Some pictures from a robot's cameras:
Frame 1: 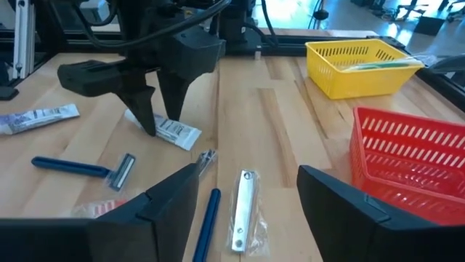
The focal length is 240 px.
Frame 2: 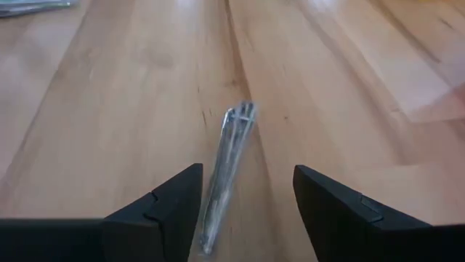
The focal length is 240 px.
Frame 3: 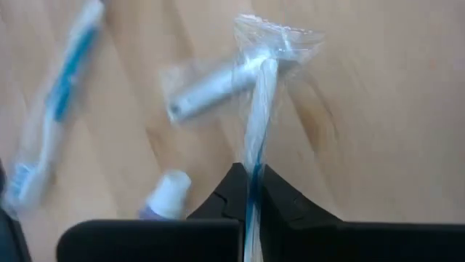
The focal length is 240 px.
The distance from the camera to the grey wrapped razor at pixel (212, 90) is 128 mm.
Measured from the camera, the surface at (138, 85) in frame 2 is 162 mm away.
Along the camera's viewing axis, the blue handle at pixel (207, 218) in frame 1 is 213 mm out.
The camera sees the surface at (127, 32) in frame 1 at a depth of 228 mm.
